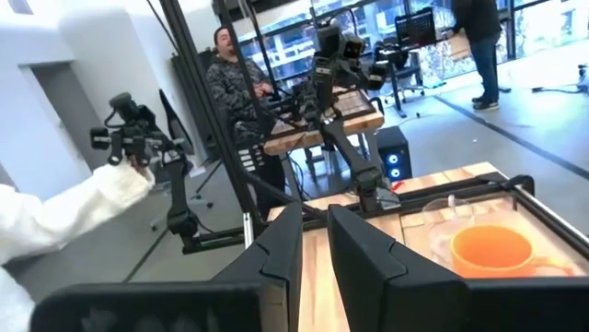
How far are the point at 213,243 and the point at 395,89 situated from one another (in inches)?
163.98

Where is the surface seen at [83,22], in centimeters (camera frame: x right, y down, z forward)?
(-285.2, -194.7, 402.6)

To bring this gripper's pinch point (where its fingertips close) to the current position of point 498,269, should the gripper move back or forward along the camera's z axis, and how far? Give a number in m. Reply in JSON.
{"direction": "forward", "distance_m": 0.216}

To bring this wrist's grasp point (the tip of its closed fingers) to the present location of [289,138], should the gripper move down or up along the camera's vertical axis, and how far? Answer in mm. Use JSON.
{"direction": "up", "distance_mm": 196}

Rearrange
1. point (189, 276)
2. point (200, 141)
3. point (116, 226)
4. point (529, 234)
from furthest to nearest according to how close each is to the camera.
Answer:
1. point (200, 141)
2. point (116, 226)
3. point (189, 276)
4. point (529, 234)

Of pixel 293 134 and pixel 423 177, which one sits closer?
pixel 423 177

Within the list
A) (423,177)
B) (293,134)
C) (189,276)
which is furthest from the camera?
(189,276)

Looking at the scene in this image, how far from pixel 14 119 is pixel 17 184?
729 millimetres

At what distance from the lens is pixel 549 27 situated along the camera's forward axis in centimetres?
422.0

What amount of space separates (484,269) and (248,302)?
0.382 metres

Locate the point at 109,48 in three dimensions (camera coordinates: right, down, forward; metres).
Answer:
(-2.557, -1.640, 4.141)

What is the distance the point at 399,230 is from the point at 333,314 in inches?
11.87

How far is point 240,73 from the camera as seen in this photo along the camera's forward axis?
2.434 m

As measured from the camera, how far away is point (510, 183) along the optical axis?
812mm

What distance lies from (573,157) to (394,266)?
318.5 cm

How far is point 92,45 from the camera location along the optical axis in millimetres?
4126

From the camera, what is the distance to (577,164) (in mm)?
2263

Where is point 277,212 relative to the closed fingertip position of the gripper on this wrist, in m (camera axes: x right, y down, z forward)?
(-0.067, 0.148, 0.970)

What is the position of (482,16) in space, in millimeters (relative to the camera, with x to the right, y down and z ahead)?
(2093, -1651, 3267)

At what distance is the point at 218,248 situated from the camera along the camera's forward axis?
39.21 inches

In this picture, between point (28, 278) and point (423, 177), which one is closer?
point (423, 177)

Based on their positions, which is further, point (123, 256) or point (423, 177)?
point (123, 256)

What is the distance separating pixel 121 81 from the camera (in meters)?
4.292

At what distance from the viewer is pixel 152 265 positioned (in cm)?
273.0

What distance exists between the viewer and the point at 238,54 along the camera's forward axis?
198.5cm

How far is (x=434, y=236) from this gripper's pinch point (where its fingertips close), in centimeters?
49.4

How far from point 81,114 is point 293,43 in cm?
323.4
